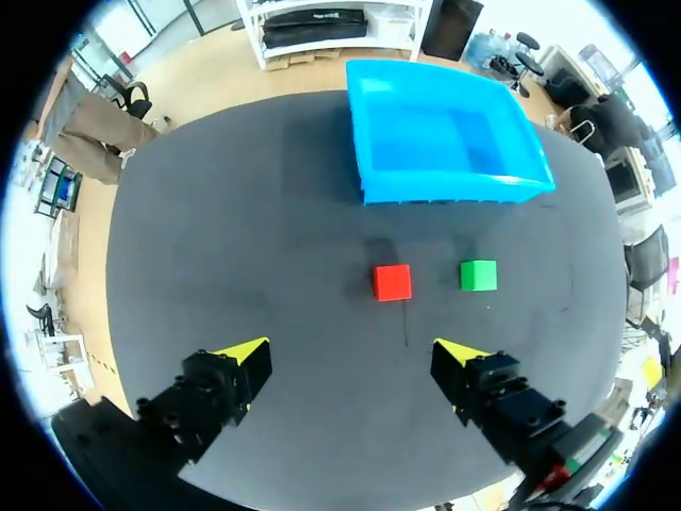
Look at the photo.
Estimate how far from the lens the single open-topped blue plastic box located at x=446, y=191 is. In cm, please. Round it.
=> about 20 cm
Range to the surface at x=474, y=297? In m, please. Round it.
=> about 0.22 m
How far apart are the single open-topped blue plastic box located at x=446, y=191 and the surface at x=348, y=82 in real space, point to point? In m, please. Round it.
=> about 0.15 m
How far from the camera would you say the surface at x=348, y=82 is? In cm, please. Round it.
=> about 17 cm
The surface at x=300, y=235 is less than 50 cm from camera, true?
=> yep
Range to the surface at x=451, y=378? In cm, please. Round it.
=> about 7 cm
